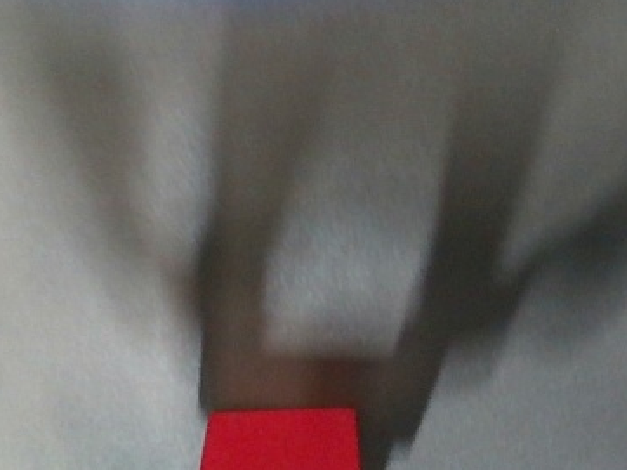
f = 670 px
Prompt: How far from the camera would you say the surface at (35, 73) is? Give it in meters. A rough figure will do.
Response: 0.12 m

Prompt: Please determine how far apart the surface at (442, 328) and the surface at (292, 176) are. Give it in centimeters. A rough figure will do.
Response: 5 cm

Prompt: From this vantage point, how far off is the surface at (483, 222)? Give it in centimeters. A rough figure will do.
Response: 13 cm

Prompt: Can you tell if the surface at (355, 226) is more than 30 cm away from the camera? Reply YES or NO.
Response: NO

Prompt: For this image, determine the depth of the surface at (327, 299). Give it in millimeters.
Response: 143 mm

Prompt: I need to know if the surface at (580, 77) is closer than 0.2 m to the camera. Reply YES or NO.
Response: YES

